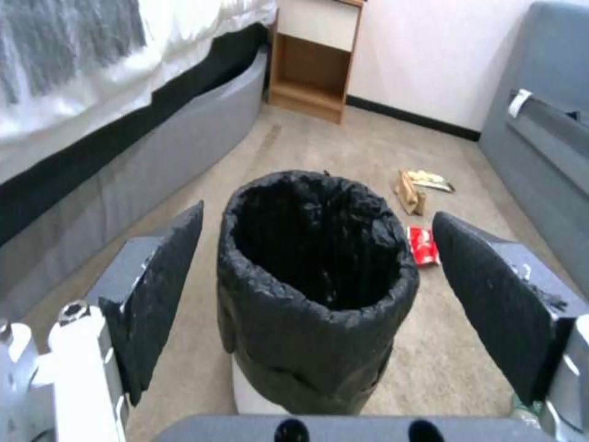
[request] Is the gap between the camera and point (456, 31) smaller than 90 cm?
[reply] No
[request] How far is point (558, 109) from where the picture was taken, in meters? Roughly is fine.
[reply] Around 1.11 m.
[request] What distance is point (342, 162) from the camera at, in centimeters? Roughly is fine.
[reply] Approximately 126 cm.
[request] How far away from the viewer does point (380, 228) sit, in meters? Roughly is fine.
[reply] 0.45 m or so.
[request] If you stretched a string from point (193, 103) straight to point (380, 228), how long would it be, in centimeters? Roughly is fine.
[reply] It's about 68 cm.
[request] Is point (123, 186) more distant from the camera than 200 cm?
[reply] No
